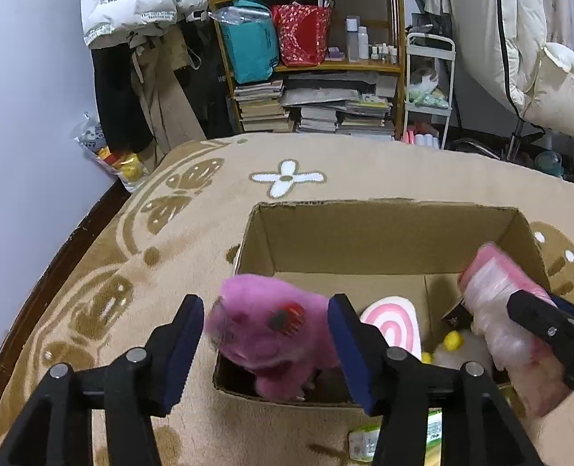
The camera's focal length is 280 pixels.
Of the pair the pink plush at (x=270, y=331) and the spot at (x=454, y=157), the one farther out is the spot at (x=454, y=157).
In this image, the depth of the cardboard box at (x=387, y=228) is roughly 22.4 centimeters.
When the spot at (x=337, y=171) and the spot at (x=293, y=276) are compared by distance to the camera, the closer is the spot at (x=293, y=276).
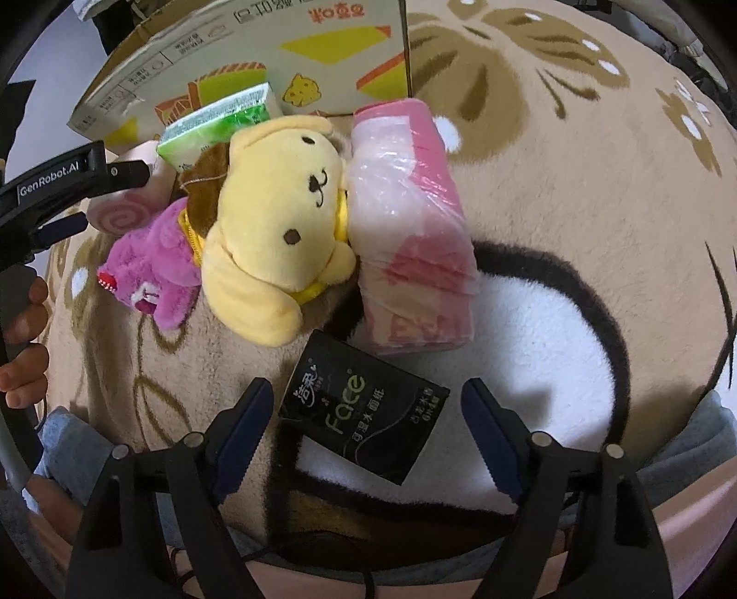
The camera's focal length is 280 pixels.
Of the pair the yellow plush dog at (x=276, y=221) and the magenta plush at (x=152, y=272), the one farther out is the magenta plush.
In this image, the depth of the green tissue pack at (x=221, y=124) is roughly 11.1 centimeters.
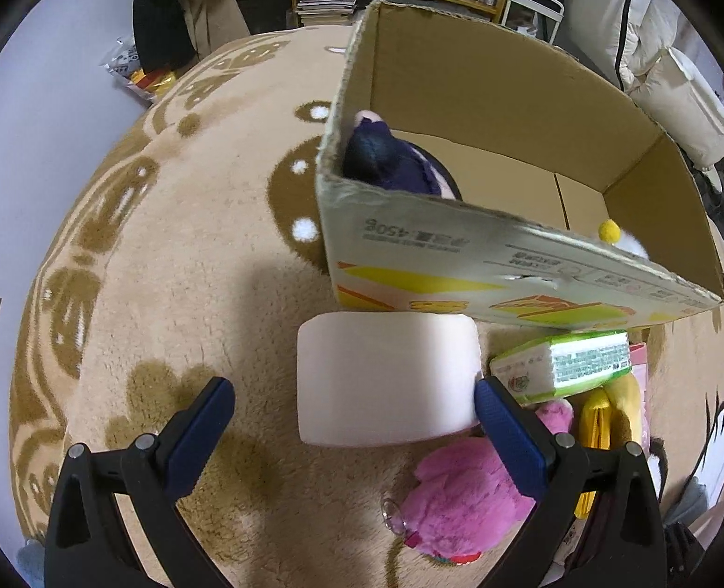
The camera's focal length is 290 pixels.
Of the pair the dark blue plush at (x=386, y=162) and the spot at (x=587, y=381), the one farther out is the spot at (x=587, y=381).
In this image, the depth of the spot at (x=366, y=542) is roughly 11.4 centimeters.
